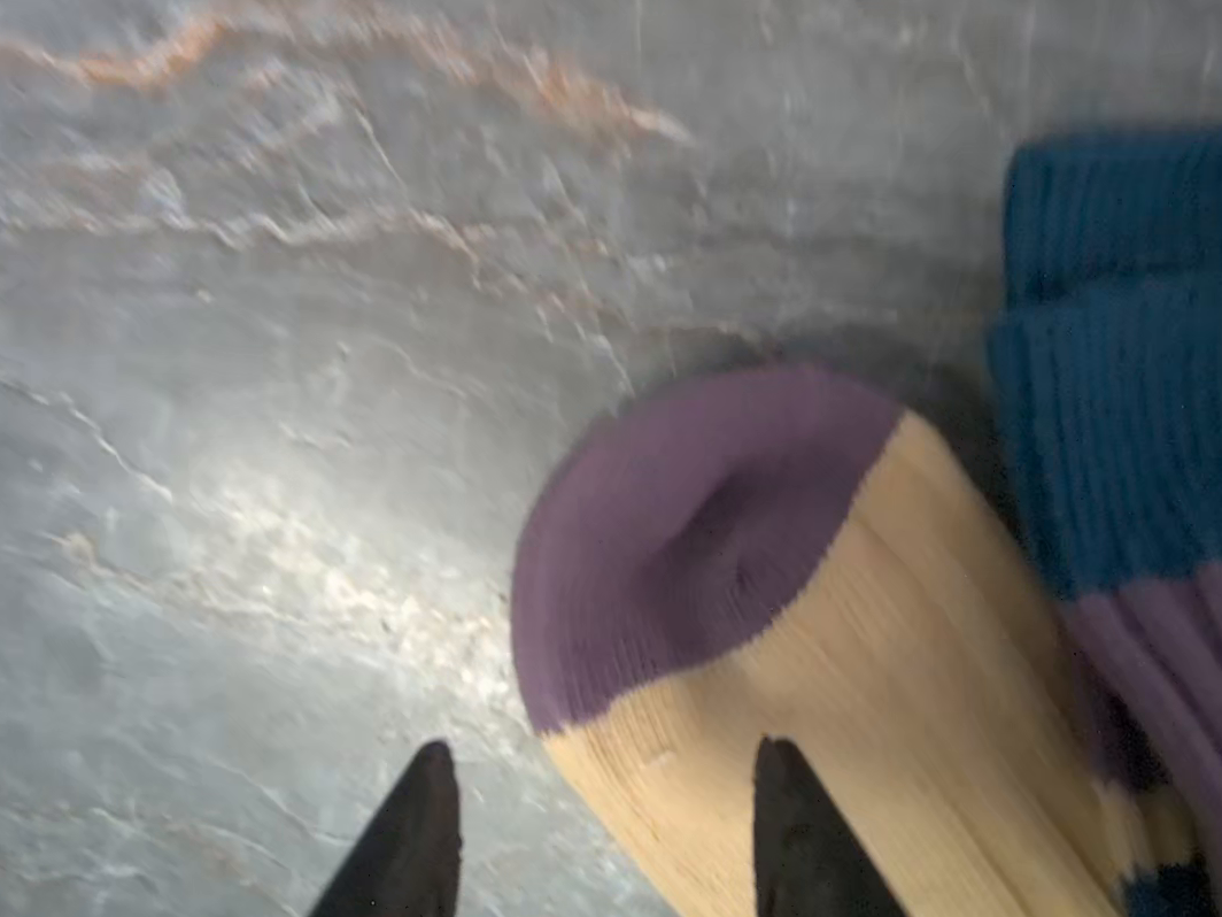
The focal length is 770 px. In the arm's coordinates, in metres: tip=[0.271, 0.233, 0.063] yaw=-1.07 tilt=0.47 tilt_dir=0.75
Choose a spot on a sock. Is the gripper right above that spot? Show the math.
Sock: pixel (773, 576)
Where the gripper would land: (627, 681)
Error right in the image: about 0.023 m
Error up in the image: about 0.017 m
Image right, in the arm's axes = (cos(yaw), sin(yaw)) = (cos(-1.07), sin(-1.07)) = (0.480, -0.877)
Image up, in the arm's axes = (-sin(yaw), cos(yaw)) = (0.877, 0.480)
Move = error right * image right + error up * image up = 0.023 * (0.480, -0.877) + 0.017 * (0.877, 0.480) = (0.026, -0.012) m
Goal = tip + move = (0.271, 0.233) + (0.026, -0.012) = (0.297, 0.221) m
Length of the move = sqrt(0.026^2 + (-0.012)^2) = 0.029 m
Lined up (within 0.02 m)? 0.029 >= 0.02, so no
